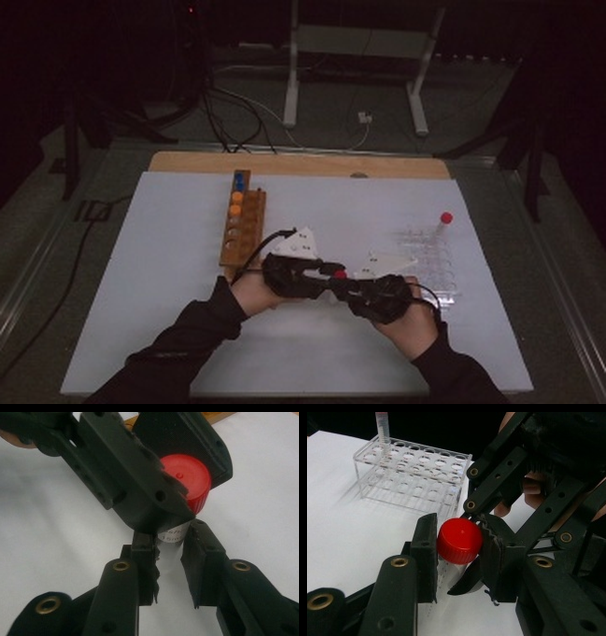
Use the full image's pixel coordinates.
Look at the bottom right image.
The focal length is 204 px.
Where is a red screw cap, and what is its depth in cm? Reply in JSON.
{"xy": [458, 540], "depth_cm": 8.8}
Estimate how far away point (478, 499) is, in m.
0.127
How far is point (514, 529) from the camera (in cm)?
31.1
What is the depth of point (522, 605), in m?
0.071
